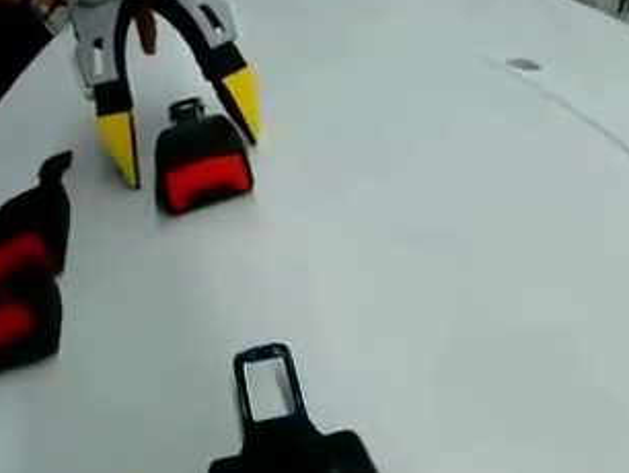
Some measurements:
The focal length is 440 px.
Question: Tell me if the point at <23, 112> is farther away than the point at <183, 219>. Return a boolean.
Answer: true

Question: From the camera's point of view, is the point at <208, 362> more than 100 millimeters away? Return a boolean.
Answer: true

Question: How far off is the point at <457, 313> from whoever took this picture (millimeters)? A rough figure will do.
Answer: 169

